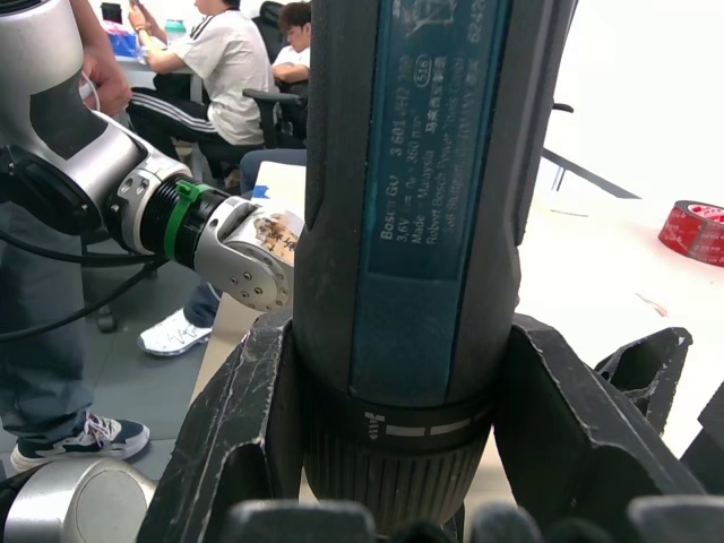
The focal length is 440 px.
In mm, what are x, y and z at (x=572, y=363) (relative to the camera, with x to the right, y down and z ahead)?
(31, 14, 67)

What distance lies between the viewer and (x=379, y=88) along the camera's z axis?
58 millimetres

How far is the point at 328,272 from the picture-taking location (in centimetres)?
6.6

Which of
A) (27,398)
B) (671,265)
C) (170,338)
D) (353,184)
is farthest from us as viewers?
(170,338)

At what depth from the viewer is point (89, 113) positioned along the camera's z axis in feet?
0.857

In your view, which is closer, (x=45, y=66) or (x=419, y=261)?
(x=419, y=261)

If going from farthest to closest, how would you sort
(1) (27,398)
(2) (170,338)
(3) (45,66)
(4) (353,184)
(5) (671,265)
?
(2) (170,338) → (1) (27,398) → (5) (671,265) → (3) (45,66) → (4) (353,184)

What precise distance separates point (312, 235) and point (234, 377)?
2.4cm

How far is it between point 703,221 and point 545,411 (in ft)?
2.051

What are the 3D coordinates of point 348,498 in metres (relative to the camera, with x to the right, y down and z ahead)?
(-0.003, 0.042, 0.082)

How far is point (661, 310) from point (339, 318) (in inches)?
18.29

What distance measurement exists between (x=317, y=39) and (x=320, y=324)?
0.136 ft

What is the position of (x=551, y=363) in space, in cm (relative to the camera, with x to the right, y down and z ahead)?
(2.8, 1.4, 6.6)

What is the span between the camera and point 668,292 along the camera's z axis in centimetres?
46.7

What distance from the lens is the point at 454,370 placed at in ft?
0.225

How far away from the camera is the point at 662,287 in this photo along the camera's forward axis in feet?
1.567

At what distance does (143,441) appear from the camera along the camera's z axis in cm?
105.3

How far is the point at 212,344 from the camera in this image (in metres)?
0.294

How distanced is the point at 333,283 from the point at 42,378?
3.110 feet

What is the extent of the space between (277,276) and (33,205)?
148 millimetres

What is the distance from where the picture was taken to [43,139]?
0.242 metres

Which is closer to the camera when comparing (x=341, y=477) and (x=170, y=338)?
(x=341, y=477)
